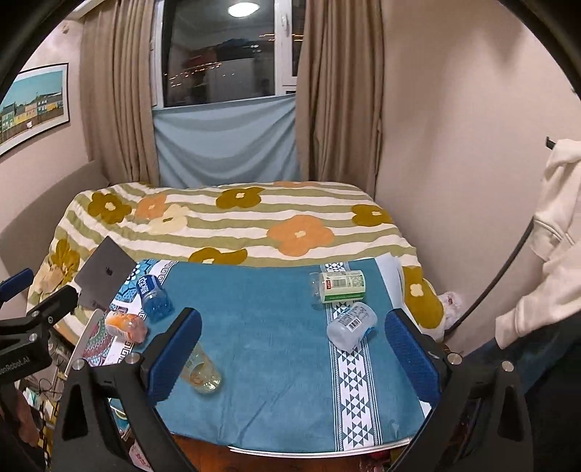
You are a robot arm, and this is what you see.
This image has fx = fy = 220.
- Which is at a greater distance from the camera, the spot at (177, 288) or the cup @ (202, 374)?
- the spot at (177, 288)
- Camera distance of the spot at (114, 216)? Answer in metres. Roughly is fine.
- about 0.97m
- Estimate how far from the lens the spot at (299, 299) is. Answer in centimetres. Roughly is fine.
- about 45cm
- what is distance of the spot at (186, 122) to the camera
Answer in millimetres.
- about 1264mm
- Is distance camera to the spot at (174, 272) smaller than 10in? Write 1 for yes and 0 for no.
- 0
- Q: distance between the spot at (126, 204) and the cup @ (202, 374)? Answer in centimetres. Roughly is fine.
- about 131cm
